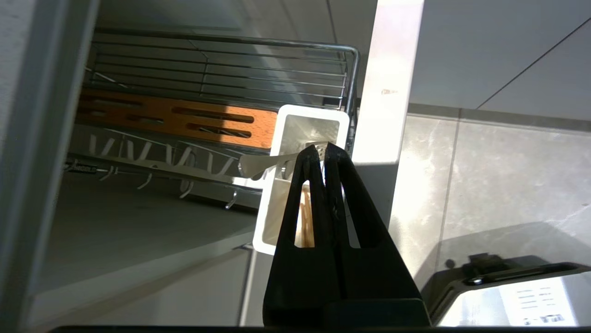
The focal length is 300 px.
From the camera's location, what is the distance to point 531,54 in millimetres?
475

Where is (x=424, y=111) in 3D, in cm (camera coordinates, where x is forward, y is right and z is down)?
(85.5, 36.8, -17.2)

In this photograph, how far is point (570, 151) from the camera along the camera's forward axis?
78.0 centimetres

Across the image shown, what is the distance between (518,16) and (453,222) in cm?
57.7

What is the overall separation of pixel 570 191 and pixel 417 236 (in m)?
0.40

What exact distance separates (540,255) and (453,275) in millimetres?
218

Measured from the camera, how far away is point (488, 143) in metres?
0.83

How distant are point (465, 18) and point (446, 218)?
583 mm

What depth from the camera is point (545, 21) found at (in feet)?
1.30

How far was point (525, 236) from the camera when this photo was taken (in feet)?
2.58

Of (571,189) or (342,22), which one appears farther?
(571,189)

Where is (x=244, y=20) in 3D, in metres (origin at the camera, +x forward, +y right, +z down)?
(0.437, -0.074, -0.220)

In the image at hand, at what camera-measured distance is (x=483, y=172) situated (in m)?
0.83

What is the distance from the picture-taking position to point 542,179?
0.79 m

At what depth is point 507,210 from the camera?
80.4 centimetres

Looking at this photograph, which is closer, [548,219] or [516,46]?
[516,46]

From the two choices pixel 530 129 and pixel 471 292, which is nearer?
pixel 471 292

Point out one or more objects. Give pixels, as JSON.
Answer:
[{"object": "slim grey metal spoon", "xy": [267, 162]}, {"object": "white plastic caddy", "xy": [282, 138]}]
